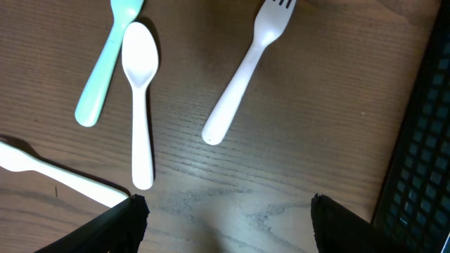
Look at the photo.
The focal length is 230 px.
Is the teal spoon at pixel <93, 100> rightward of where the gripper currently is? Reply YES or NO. NO
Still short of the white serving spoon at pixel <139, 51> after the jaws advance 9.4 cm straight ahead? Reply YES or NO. YES
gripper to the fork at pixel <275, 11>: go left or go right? right
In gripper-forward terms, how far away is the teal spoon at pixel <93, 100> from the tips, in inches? 5.2 in
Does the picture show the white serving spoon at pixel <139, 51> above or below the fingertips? above
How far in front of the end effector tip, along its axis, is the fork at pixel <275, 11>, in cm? 13.9 cm
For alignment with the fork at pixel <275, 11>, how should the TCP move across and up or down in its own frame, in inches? right: 1.6 in, then up: 3.0 in
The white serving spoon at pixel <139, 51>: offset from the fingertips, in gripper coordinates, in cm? left: 7.6 cm, then up: 4.4 cm, then forward: 13.6 cm
